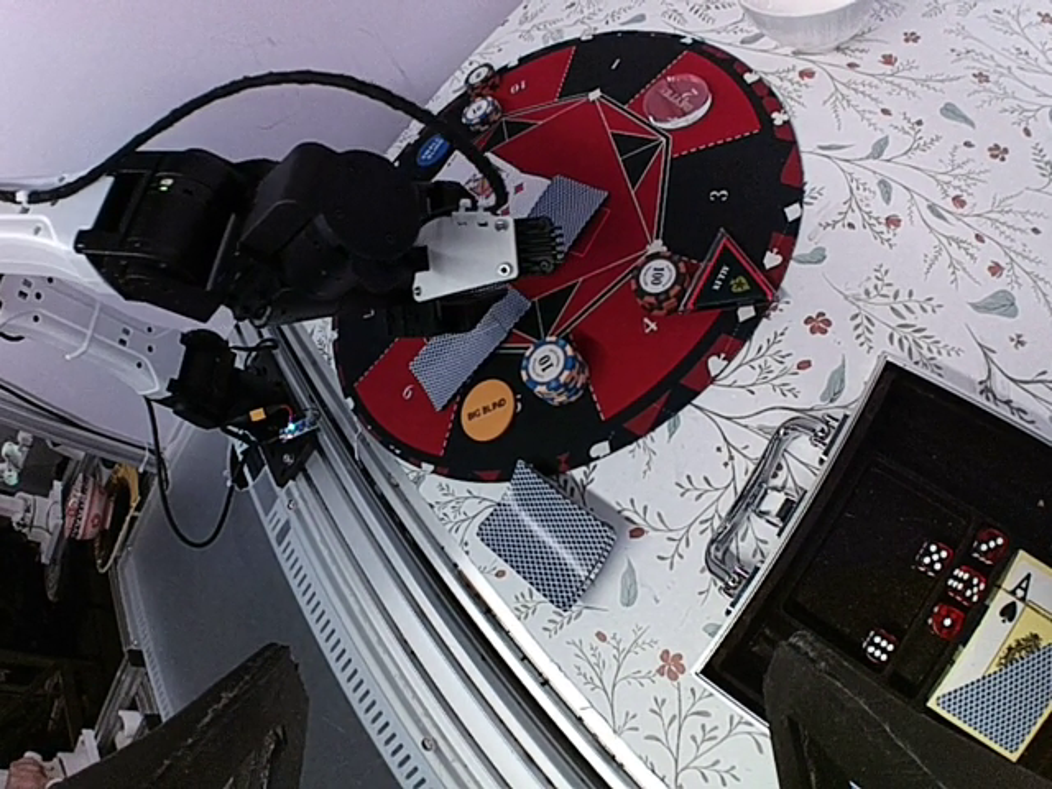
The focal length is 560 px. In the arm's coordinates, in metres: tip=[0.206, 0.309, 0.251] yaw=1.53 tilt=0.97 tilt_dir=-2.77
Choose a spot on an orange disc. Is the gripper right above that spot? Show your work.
Orange disc: at (487, 411)
Where the gripper would land: (744, 629)
Error right in the picture ≈ -0.175 m
Error up in the picture ≈ 0.170 m
Picture right, in the arm's axes = (cos(yaw), sin(yaw)) = (cos(1.53), sin(1.53)) = (0.041, 0.999)
Picture up, in the arm's axes = (-sin(yaw), cos(yaw)) = (-0.999, 0.041)
Move = error right × picture right + error up × picture up = -0.175 × (0.041, 0.999) + 0.170 × (-0.999, 0.041) = (-0.177, -0.168) m
Goal = tip + move = (0.206, 0.309) + (-0.177, -0.168) = (0.029, 0.141) m
Distance to move = √((-0.177)² + (-0.168)²) = 0.244 m
Lined up (within 0.02 m)? 0.244 ≥ 0.02, so no
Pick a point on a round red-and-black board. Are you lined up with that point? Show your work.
Round red-and-black board: at (707, 188)
Where the gripper would land: (744, 629)
Error right in the picture ≈ 0.022 m, ignoring height (the point only appears left of the landing spot because of the viewpoint)
Error up in the picture ≈ 0.304 m
Picture right, in the arm's axes = (cos(yaw), sin(yaw)) = (cos(1.53), sin(1.53)) = (0.041, 0.999)
Picture up, in the arm's axes = (-sin(yaw), cos(yaw)) = (-0.999, 0.041)
Move = error right × picture right + error up × picture up = 0.022 × (0.041, 0.999) + 0.304 × (-0.999, 0.041) = (-0.303, 0.034) m
Goal = tip + move = (0.206, 0.309) + (-0.303, 0.034) = (-0.097, 0.343) m
Distance to move = √((-0.303)² + 0.034²) = 0.305 m
Lined up (within 0.02 m)? 0.305 ≥ 0.02, so no
